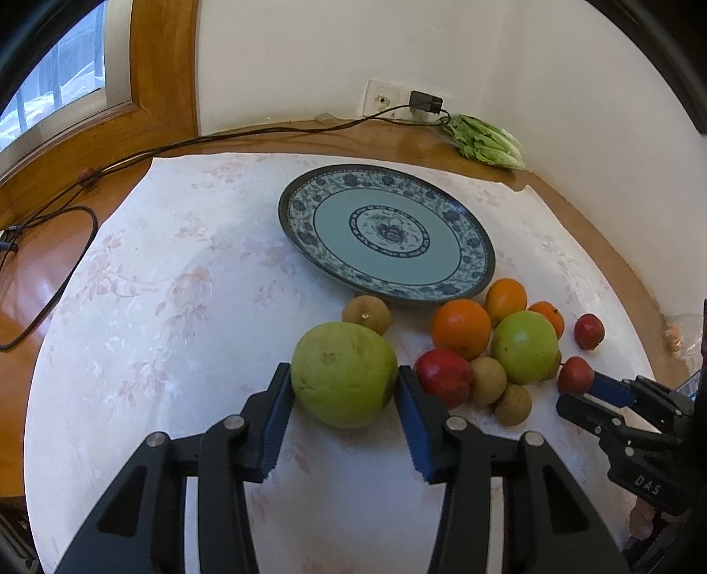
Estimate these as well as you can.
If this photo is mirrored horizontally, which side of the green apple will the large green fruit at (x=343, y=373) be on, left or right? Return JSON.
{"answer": "right"}
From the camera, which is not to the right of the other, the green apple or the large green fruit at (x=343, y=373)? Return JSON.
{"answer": "the large green fruit"}
